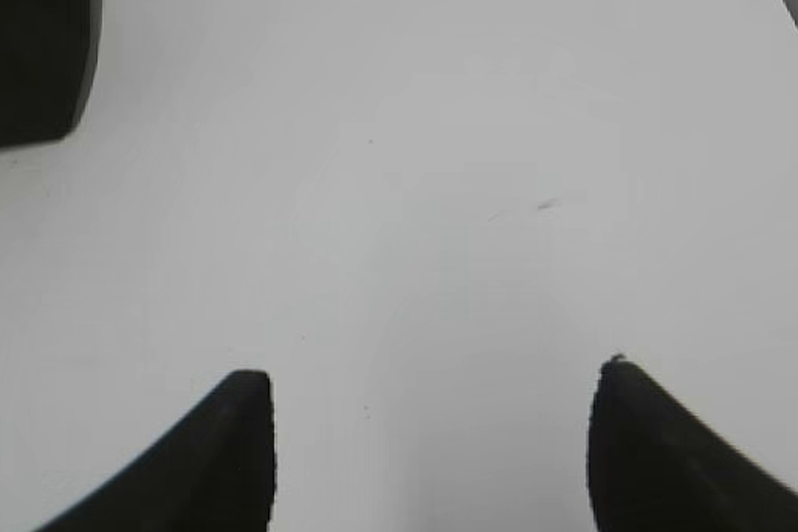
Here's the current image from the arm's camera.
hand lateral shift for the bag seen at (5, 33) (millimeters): left 172
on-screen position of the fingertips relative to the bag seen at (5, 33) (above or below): below
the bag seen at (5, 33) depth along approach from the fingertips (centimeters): 23.2
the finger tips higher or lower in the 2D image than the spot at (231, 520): higher
